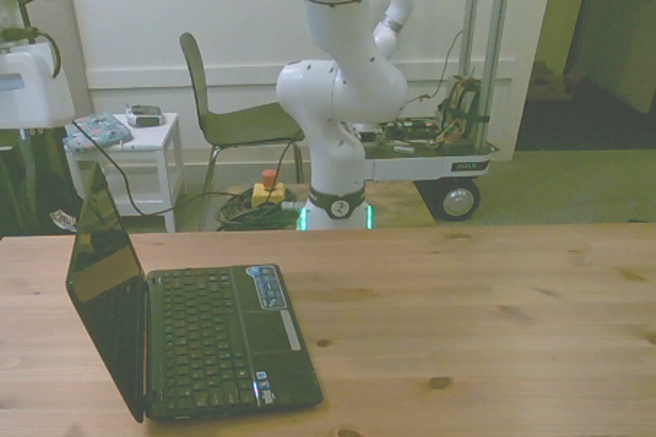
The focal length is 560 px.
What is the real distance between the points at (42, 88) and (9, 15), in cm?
9.3
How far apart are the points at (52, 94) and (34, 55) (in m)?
0.04
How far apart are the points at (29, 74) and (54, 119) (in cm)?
4.7
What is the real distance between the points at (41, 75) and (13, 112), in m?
0.06
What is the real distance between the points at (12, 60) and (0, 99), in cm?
4.8
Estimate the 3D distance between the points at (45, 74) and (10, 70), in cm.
4.2
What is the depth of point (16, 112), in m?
0.58
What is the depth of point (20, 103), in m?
0.57
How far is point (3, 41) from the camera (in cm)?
57.2
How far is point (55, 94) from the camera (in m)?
0.57
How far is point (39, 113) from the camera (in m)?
0.57
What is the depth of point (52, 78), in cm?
56.4
